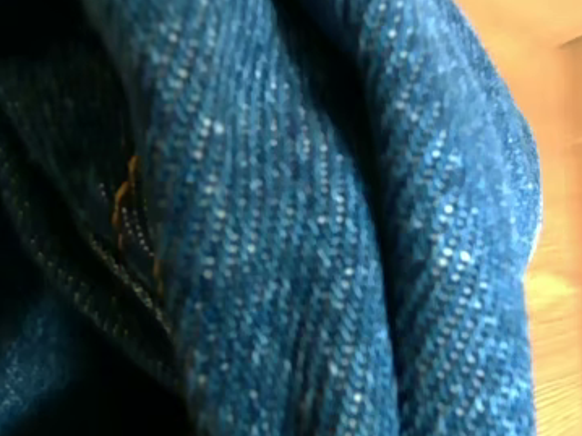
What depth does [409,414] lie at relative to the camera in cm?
6.1

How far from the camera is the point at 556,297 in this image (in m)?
0.754

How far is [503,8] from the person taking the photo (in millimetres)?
669

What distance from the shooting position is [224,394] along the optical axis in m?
0.062

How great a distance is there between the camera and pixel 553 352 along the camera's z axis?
0.745 meters

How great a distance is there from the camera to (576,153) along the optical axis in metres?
0.789
